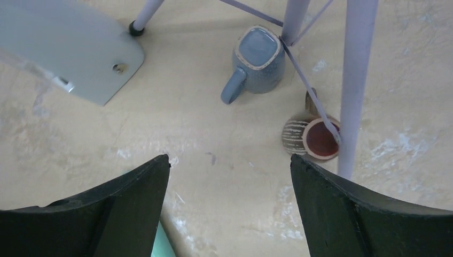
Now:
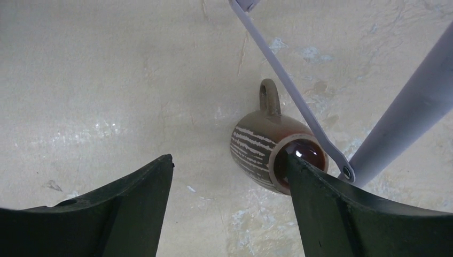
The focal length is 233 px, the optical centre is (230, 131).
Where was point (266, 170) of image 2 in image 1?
[301, 140]
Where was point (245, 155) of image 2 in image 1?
[290, 135]
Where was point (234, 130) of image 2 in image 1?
[285, 124]
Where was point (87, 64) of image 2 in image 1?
[194, 76]
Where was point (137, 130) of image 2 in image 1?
[219, 119]
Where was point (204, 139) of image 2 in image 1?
[263, 129]
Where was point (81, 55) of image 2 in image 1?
[191, 71]
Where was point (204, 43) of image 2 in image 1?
hidden
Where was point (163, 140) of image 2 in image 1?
[235, 128]
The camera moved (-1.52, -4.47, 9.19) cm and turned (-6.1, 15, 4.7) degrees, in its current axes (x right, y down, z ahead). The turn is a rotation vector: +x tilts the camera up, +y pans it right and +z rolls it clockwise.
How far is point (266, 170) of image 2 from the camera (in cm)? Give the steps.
Match in image 1: (301, 140)
Lens distortion: small
Without the rotation = (301, 140) rotated by (6.1, -15, -4.7) degrees = (238, 112)
Shift in y = 112 − 170 = -58 px
Pixels from centre = 112 − 131 = -19 px
Depth = (focal length × move down − pixels from centre × move ahead) ÷ shift = (233 × (-4.47) − (-19) × 9.19) ÷ (-58) = (-1041.51 − (-174.61)) ÷ (-58) = -866.9 ÷ (-58) = 14.9 cm
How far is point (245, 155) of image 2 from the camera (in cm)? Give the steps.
Match in image 1: (290, 135)
Lens distortion: small
Without the rotation = (290, 135) rotated by (6.1, -15, -4.7) degrees = (227, 108)
Shift in y = 108 − 155 = -47 px
Pixels from centre = 108 − 131 = -23 px
Depth = (focal length × move down − pixels from centre × move ahead) ÷ shift = (233 × (-4.47) − (-23) × 9.19) ÷ (-47) = (-1041.51 − (-211.37)) ÷ (-47) = -830.14 ÷ (-47) = 17.7 cm
